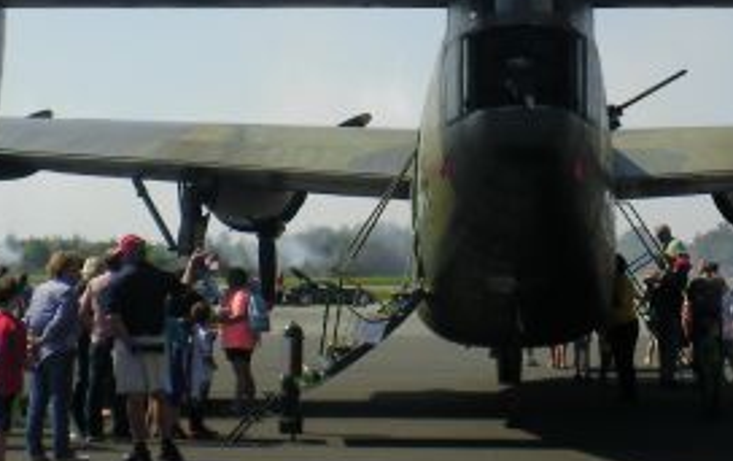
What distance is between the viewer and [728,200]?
72.1 ft

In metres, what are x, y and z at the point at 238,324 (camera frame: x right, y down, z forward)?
(-1.39, 1.03, 14.71)

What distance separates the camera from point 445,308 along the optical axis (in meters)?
13.5

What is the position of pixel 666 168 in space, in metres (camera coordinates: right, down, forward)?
(4.52, -0.92, 19.22)

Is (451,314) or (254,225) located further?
(254,225)

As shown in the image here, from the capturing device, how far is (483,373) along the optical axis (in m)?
23.9

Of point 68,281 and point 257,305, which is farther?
point 257,305

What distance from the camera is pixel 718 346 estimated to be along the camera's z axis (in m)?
16.3

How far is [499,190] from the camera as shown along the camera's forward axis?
11174 millimetres

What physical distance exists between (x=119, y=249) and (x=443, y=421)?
5073mm

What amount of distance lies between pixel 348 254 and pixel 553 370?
11329 millimetres

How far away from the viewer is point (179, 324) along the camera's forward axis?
14251 millimetres

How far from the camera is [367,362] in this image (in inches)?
1083

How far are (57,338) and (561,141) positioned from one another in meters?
4.90

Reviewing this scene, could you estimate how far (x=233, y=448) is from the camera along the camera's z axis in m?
13.5

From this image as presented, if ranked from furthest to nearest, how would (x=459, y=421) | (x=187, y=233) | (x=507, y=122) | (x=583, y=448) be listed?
(x=187, y=233) → (x=459, y=421) → (x=583, y=448) → (x=507, y=122)

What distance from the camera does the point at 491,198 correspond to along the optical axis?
11.3 meters

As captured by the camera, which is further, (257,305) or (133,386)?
(257,305)

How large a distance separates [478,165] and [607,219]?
220 centimetres

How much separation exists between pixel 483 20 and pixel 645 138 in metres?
10.9

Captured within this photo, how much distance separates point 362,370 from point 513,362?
369 inches

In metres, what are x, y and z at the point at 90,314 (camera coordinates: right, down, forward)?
(-2.81, 0.84, 13.80)

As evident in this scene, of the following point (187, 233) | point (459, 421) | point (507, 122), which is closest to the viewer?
point (507, 122)
